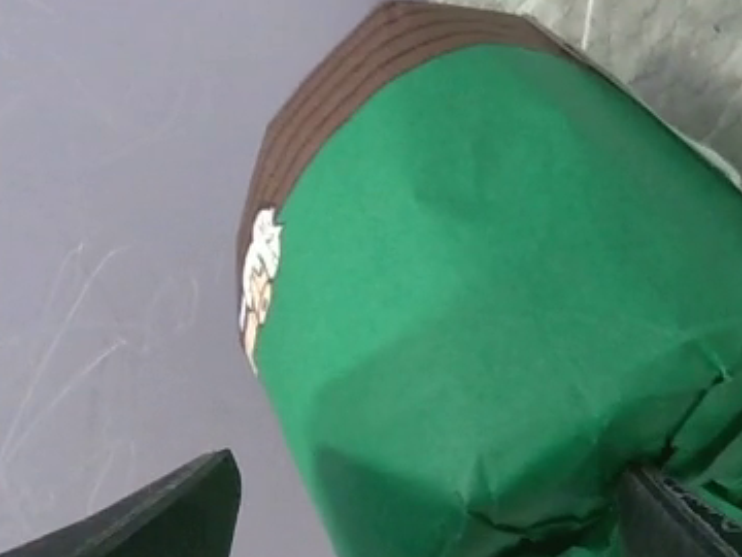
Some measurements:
The distance separating the shelved green package at <516, 296> from the fingertips is 1.5 in.
